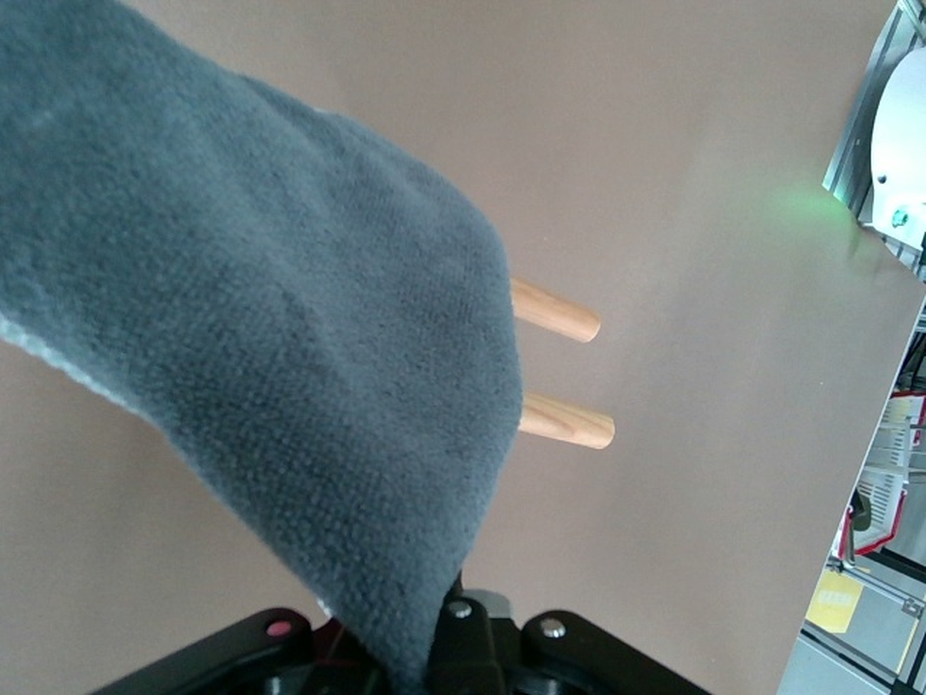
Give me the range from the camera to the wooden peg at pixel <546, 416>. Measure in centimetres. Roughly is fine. The camera is 20 cm from the wooden peg at pixel <546, 416>.
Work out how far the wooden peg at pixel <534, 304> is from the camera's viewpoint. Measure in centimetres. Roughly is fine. 22 cm.
